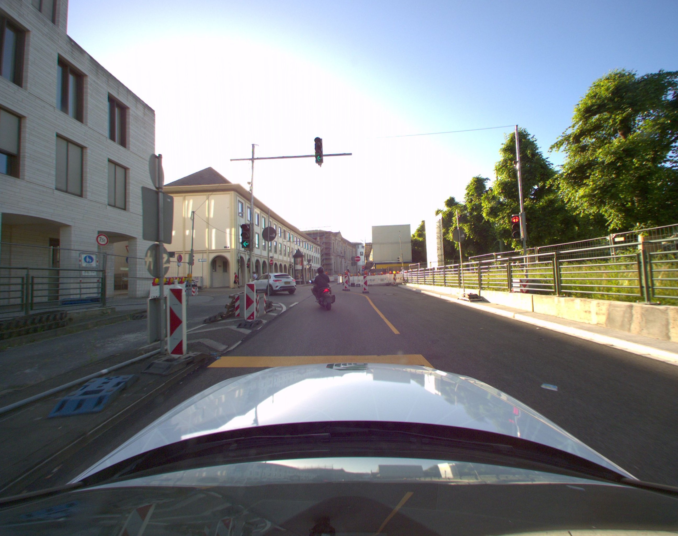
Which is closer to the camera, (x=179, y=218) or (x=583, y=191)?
(x=583, y=191)

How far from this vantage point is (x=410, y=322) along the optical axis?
23.4ft

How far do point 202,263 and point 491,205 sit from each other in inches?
1151

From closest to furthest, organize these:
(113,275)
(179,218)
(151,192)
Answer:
(151,192)
(113,275)
(179,218)

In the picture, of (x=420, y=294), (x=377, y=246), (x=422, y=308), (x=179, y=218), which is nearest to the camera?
(x=422, y=308)

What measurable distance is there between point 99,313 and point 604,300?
44.8 feet

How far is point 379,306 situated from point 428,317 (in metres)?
2.83

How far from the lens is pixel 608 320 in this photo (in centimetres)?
553

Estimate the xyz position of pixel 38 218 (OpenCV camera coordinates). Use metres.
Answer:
(-13.01, -2.02, 10.82)

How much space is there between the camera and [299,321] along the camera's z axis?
7.57m

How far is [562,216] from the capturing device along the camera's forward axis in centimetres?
1684

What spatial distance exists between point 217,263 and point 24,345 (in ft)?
89.8

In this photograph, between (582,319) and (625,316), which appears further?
(582,319)

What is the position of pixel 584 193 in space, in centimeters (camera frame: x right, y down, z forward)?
(1018, -303, 1071)

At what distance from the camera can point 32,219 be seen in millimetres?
11146

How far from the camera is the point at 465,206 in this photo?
25386mm

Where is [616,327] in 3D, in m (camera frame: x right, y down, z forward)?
(5.78, 1.28, 5.37)

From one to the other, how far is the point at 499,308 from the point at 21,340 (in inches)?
498

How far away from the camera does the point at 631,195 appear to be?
1206 cm

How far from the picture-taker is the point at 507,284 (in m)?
9.31

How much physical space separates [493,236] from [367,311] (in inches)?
781

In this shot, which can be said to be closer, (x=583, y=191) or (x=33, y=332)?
(x=33, y=332)

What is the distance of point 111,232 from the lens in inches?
550
